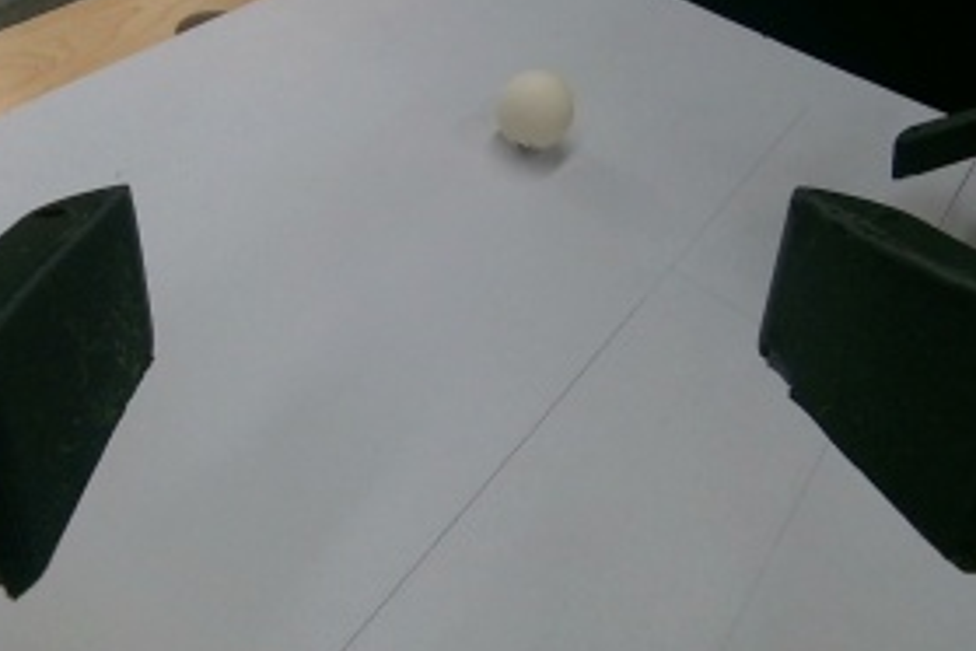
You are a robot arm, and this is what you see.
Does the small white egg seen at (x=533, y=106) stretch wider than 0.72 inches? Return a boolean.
True

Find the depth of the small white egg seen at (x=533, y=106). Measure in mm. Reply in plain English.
In this image, the depth of the small white egg seen at (x=533, y=106) is roughly 377 millimetres.

